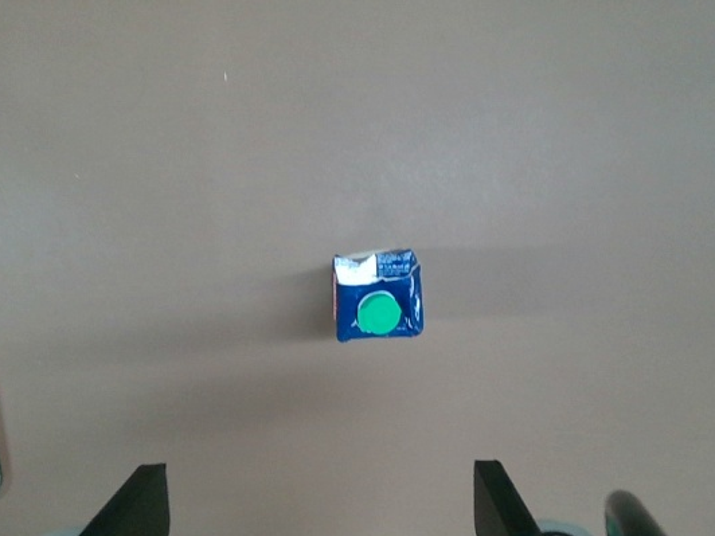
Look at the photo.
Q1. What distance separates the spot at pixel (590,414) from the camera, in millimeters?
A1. The spot at pixel (590,414) has a depth from the camera of 611 mm.

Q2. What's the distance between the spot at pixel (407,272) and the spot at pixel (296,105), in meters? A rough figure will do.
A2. distance from the spot at pixel (407,272) to the spot at pixel (296,105) is roughly 0.27 m

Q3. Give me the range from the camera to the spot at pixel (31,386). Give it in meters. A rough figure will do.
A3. Looking through the camera, the spot at pixel (31,386) is about 0.61 m away.

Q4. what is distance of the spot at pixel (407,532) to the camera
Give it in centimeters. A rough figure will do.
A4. The spot at pixel (407,532) appears at a camera distance of 62 cm.

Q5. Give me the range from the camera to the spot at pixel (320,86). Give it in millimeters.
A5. In this image, the depth of the spot at pixel (320,86) is roughly 588 mm.

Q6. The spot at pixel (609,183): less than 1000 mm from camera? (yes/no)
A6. Yes

